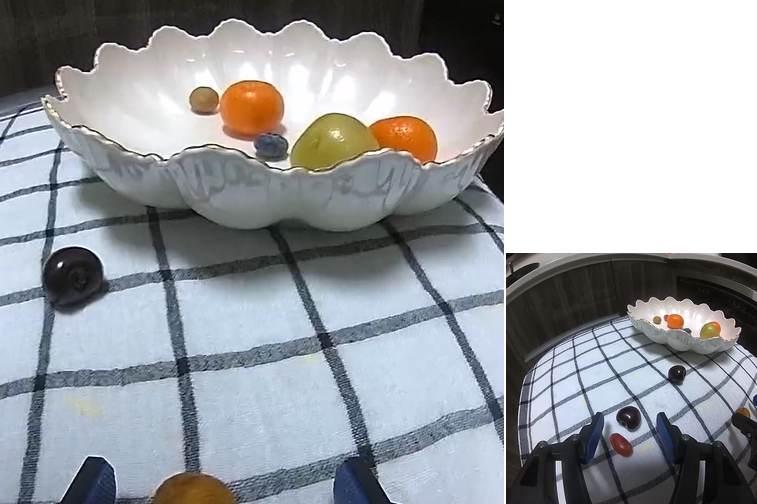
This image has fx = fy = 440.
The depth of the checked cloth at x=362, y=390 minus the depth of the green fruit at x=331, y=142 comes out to -2 inches.
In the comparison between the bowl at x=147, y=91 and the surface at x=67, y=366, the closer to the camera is the surface at x=67, y=366.
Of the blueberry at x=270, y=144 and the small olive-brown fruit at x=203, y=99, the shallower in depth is the blueberry.
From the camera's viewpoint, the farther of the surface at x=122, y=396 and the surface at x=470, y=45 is the surface at x=470, y=45.
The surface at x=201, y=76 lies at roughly 14 inches from the camera.
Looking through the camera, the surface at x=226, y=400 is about 6 inches away.
